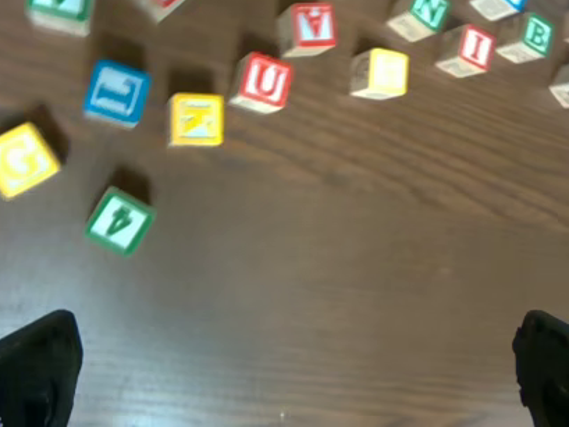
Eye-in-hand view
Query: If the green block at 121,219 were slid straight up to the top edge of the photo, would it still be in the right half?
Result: no
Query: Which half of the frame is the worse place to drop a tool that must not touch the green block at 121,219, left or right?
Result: left
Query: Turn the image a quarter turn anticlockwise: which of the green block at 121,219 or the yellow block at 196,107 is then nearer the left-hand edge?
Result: the yellow block
